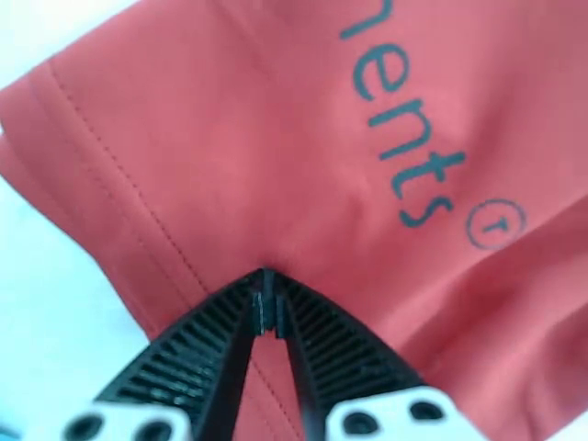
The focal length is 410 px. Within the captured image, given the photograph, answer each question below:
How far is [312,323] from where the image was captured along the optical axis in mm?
102

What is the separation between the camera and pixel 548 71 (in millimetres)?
120

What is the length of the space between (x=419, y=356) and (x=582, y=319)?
54 mm

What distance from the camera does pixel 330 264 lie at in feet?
0.418

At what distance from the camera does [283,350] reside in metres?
0.132

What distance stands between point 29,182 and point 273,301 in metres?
0.074

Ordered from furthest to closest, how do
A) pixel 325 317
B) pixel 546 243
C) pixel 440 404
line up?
pixel 546 243 > pixel 325 317 > pixel 440 404

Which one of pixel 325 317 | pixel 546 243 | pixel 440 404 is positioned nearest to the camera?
pixel 440 404

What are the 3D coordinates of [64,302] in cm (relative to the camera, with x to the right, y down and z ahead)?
(-7.0, 2.5, 12.7)

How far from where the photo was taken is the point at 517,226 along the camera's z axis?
13.1 cm

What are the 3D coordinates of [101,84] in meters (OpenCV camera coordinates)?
(-0.050, -0.035, 0.107)

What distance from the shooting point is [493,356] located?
0.135m

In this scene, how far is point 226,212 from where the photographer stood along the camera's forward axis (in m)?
0.119

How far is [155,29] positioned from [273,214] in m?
0.057

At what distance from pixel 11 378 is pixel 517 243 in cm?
17.2

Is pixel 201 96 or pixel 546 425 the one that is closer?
pixel 201 96

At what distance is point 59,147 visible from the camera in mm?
111

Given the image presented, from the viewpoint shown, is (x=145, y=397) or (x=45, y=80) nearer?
(x=145, y=397)

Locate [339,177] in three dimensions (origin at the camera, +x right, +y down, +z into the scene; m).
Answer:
(0.013, -0.012, 0.122)

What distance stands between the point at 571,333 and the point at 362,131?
97 millimetres

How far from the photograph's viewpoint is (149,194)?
114 mm

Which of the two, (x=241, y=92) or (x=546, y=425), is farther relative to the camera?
(x=546, y=425)

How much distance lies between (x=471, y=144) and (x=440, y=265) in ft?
0.124
